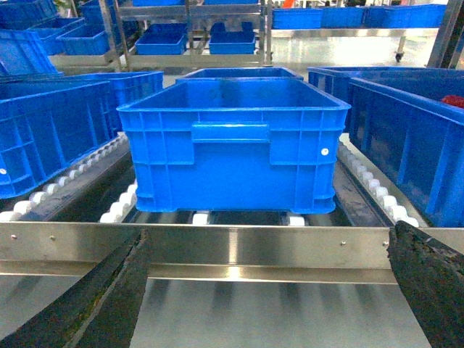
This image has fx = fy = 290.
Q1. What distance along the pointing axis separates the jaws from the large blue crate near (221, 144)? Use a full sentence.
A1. The forward distance from the fingertips along the tool axis to the large blue crate near (221, 144) is 294 mm.

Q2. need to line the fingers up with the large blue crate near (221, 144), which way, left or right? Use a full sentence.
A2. From the hand's current position, the large blue crate near (221, 144) is to the left.

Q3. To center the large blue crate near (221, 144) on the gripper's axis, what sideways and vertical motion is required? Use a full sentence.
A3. To center the large blue crate near (221, 144) on the tool axis, the gripper moves 36 mm left and 88 mm down.

